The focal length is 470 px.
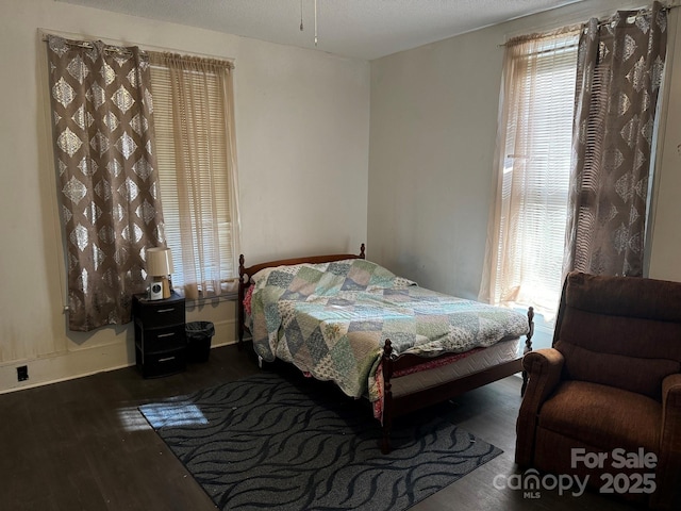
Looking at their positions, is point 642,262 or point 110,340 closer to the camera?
point 642,262

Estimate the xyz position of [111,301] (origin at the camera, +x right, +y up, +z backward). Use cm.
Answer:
(-175, -35, -360)

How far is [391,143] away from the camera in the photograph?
4707 mm

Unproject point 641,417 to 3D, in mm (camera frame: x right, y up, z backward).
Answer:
(1443, -779, -2268)

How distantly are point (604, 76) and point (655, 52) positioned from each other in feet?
0.92

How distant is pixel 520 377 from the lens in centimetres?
371

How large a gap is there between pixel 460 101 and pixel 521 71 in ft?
2.05

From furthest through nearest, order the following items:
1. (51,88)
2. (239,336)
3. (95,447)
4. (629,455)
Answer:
(239,336) → (51,88) → (95,447) → (629,455)

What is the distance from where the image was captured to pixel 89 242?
3.44 metres

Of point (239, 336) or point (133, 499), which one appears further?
point (239, 336)

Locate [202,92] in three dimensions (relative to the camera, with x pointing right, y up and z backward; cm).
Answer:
(-113, 134, -387)

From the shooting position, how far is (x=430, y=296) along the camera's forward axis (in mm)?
3834

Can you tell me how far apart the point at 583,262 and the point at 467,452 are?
57.5 inches

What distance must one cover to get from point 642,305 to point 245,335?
3.17 m

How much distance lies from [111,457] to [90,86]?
2.48 m

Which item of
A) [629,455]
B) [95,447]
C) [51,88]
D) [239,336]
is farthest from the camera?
[239,336]

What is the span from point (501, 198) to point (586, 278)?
1017 mm

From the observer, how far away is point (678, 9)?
2.69 metres

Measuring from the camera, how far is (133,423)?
2963mm

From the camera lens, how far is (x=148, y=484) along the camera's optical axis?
7.78 feet

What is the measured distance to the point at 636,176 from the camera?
9.34 feet

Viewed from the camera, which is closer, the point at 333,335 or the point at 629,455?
the point at 629,455

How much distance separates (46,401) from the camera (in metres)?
3.22
